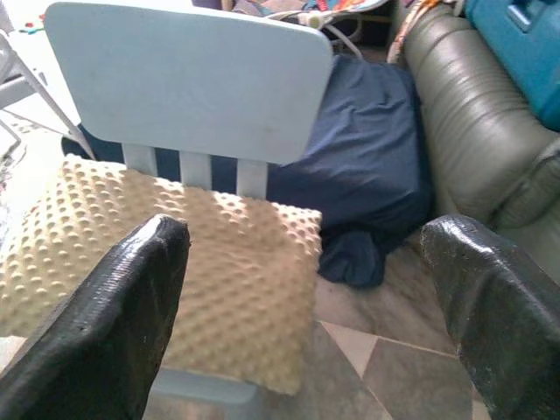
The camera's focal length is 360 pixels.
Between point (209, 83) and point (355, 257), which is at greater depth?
It would be point (355, 257).
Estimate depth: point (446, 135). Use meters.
About 0.843 meters from the camera.
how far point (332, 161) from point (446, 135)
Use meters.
0.279 meters
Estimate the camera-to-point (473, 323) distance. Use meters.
The depth is 0.078 meters.
